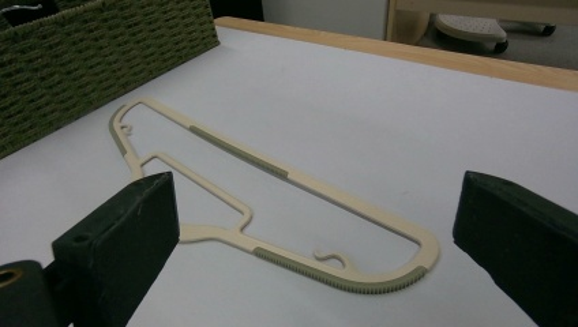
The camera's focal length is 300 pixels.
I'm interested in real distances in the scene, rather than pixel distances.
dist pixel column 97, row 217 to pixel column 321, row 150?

around 24.5 centimetres

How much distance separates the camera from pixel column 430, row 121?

around 30.7 centimetres

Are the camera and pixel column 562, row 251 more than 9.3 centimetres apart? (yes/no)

no

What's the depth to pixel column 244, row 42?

around 52.6 centimetres

